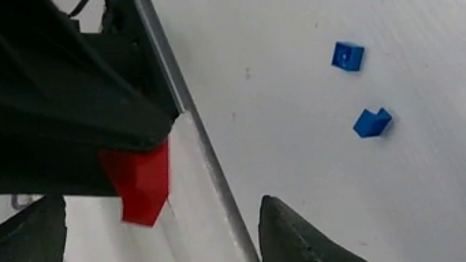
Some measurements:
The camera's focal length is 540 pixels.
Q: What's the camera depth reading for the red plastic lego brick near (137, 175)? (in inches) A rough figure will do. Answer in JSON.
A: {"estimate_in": 6}
